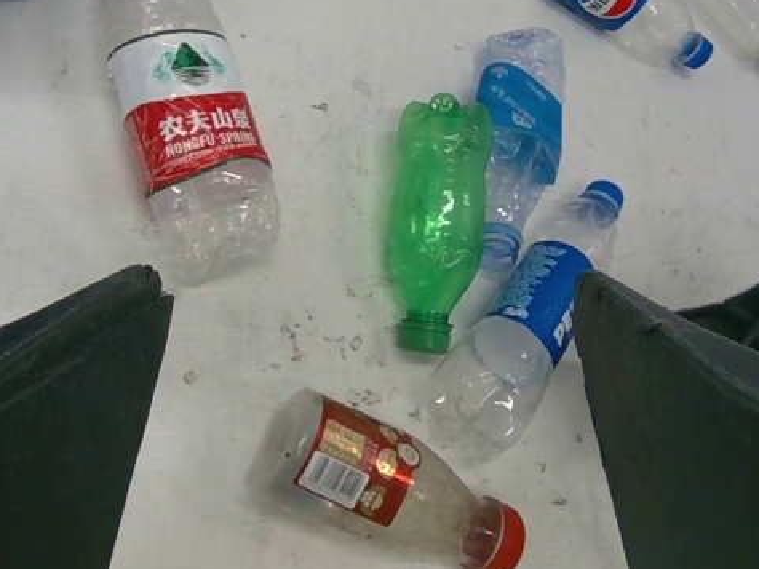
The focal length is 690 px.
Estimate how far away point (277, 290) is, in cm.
40.7
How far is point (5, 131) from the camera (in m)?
0.372
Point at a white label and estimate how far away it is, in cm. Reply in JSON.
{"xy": [329, 478], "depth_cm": 32.7}
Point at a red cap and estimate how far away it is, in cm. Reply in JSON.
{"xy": [513, 537], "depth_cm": 37.0}
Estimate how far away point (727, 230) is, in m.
0.612
